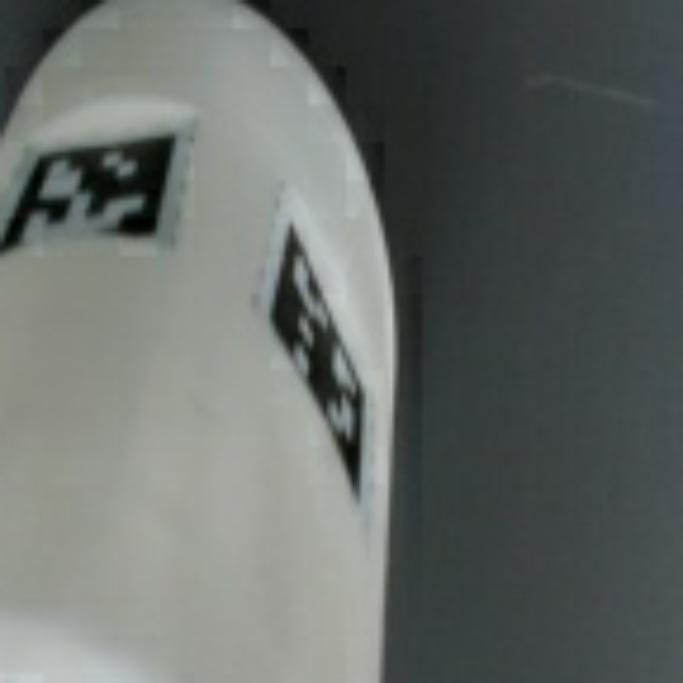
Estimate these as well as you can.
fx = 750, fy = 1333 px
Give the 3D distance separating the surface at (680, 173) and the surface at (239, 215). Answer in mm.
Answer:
~98 millimeters.
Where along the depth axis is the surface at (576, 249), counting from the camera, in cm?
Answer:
~15.8 centimeters.
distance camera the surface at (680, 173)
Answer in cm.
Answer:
~15.6 centimeters.
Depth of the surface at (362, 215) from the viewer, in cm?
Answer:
~13.9 centimeters.
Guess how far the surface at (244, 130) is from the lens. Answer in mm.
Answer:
~116 millimeters.
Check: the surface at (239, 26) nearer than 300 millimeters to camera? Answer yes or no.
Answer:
Yes.
